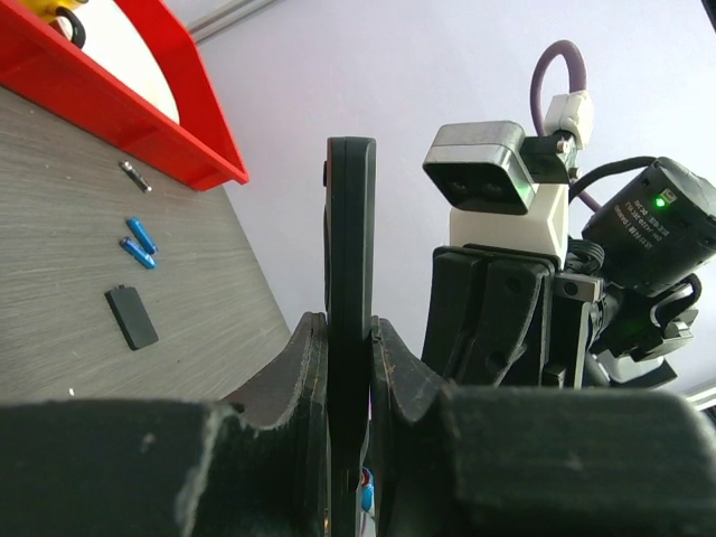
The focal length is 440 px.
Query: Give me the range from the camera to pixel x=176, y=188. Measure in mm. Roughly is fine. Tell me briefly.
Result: Maybe 606 millimeters.
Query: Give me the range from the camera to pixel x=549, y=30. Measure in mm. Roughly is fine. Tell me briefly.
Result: Maybe 789 millimeters.
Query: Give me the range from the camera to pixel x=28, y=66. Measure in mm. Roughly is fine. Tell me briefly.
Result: Maybe 346 millimeters.
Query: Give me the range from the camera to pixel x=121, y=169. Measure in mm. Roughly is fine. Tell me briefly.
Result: Maybe 489 millimeters.
